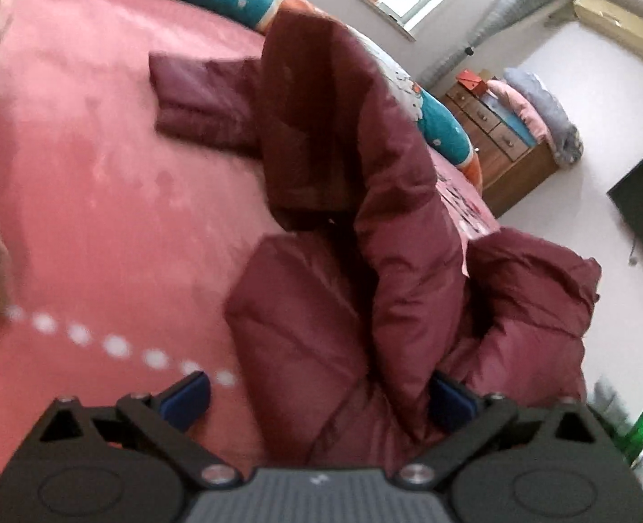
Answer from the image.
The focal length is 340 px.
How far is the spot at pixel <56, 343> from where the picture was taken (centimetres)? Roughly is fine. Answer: about 11 cm
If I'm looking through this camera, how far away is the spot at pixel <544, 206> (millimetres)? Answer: about 1536 mm
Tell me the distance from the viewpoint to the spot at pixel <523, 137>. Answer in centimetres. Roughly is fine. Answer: about 143 cm
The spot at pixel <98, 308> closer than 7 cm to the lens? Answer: no
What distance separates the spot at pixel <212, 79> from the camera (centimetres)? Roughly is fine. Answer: about 26 cm
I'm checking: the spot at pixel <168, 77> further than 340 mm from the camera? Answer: no
